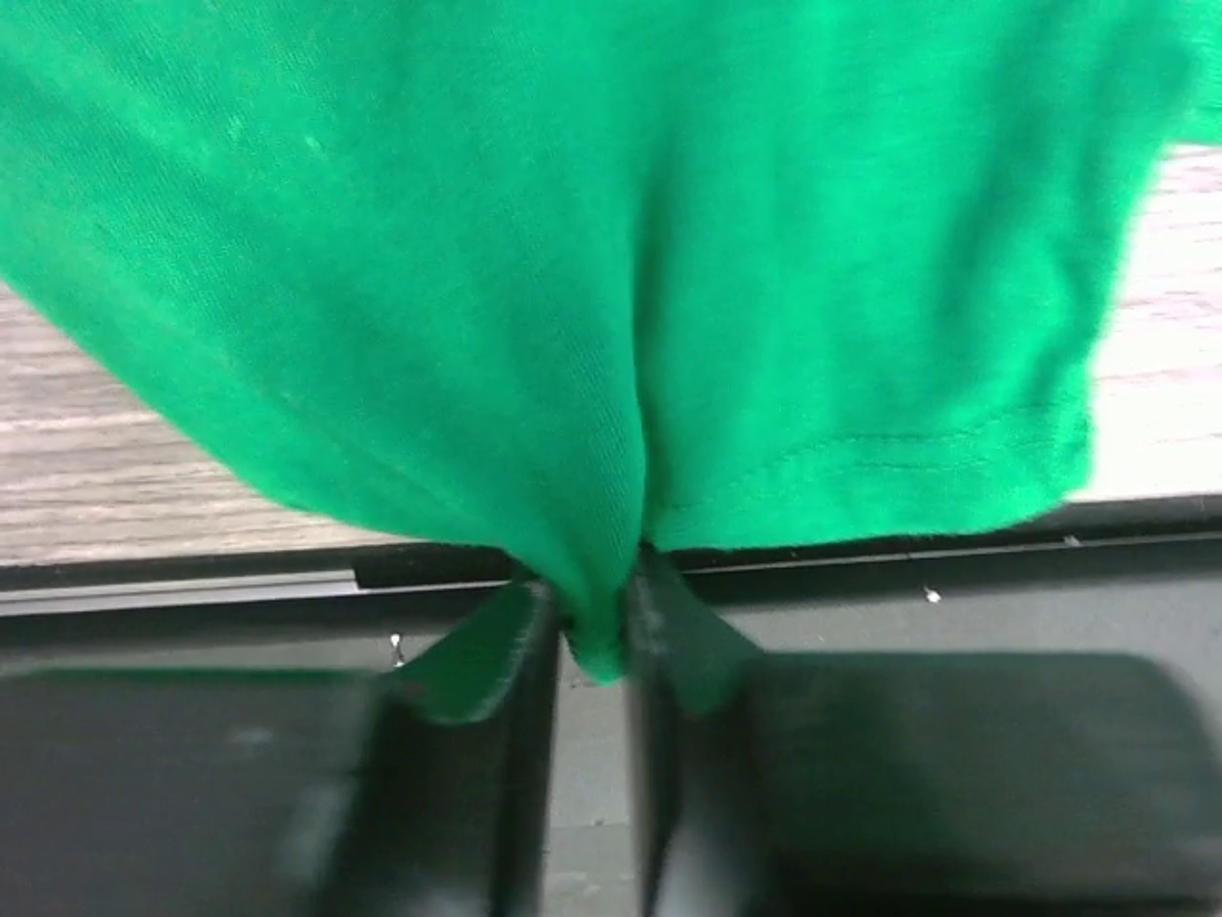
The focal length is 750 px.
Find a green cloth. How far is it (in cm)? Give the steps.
Pixel: (558, 285)
Edges: (77, 339), (1093, 339)
Span in the image = 1093 − 77 = 1016 px
Real span ≈ 15.7 cm
Distance from the camera = focal length × real span / span in the image = 750 × 15.7 / 1016 = 11.6 cm
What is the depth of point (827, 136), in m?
0.104
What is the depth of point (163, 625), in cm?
15.2
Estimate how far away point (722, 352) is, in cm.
11.7
